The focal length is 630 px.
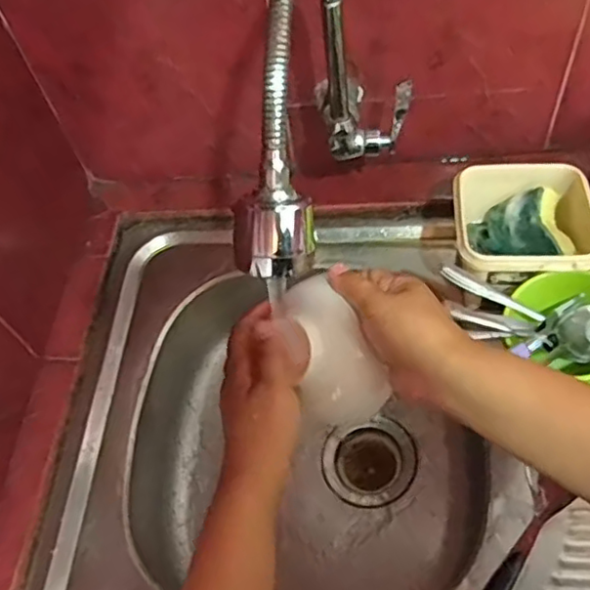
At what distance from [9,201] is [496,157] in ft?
1.72

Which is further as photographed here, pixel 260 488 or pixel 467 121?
pixel 467 121

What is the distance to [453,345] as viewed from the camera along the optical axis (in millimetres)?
386

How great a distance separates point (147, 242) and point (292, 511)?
339mm

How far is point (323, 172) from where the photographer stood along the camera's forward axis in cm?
74.0

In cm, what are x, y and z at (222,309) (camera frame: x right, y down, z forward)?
(-8.3, 1.6, 72.7)

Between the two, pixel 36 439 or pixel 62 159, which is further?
pixel 62 159

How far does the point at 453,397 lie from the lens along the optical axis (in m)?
0.39

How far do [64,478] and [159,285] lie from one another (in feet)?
0.73

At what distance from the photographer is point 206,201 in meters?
0.76

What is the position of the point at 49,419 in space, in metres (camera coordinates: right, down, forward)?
(-0.235, 0.119, 0.619)

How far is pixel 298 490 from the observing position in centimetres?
68.8

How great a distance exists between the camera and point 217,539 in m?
0.36

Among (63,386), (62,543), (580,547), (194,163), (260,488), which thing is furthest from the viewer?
(194,163)

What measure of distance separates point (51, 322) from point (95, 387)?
0.275 feet

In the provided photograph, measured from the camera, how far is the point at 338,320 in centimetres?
43.9

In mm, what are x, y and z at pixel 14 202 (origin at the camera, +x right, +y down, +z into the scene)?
(-265, -87, 606)

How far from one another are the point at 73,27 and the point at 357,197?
0.34 metres

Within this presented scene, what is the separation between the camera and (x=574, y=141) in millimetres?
701

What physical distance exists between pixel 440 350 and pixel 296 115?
1.284 feet

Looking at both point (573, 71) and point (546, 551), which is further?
point (573, 71)

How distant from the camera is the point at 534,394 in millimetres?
360

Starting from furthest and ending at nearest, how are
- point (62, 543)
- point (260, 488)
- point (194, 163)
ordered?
point (194, 163)
point (62, 543)
point (260, 488)
